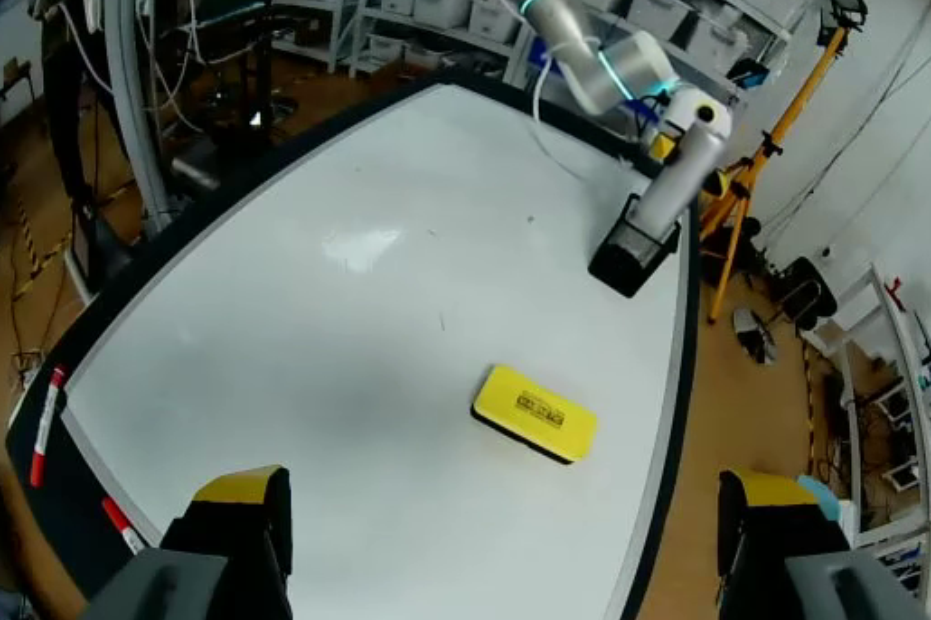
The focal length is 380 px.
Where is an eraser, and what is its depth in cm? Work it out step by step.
Location: (536, 416)
Edge pixels: (481, 387), (592, 445)
Size in the image = √((592 - 481)² + (445 - 387)²) = 125 px
Actual size ≈ 11.1 cm
Depth = focal length · actual size / size in the image = 380 · 11.1 / 125 = 33.7 cm
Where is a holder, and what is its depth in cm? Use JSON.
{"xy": [635, 252], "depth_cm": 44.3}
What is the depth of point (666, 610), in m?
0.894
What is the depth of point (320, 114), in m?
1.823
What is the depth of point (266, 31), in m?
1.139
